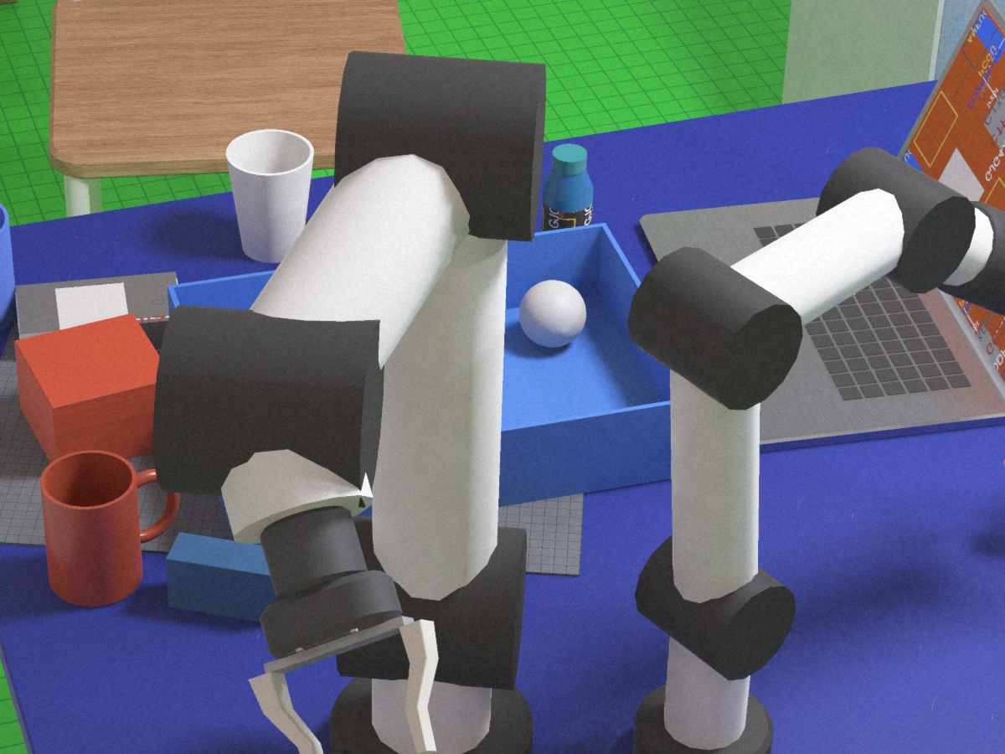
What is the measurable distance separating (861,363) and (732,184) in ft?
1.018

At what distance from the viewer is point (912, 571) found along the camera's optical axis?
215.9cm

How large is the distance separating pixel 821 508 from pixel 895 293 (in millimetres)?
299

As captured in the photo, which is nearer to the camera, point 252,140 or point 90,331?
point 90,331

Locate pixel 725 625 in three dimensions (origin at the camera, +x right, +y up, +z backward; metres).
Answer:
(0.147, -0.164, -1.850)

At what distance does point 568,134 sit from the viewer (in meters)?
4.233

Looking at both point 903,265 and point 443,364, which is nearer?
point 443,364

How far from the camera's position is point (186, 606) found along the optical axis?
6.888 feet

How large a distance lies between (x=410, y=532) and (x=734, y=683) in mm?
260

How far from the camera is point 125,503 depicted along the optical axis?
6.761ft

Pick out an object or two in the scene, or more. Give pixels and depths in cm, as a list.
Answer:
- block (219, 577): 207.6 cm
- box (90, 388): 220.4 cm

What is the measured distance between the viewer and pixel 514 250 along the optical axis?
2.388 meters

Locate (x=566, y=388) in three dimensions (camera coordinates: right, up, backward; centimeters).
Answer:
(5.3, -0.9, -233.1)

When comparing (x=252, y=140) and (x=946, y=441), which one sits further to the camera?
(x=252, y=140)

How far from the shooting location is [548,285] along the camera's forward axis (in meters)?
2.353

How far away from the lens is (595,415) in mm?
2181

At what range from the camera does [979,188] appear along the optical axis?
2421mm

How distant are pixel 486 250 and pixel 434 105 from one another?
10.5 centimetres
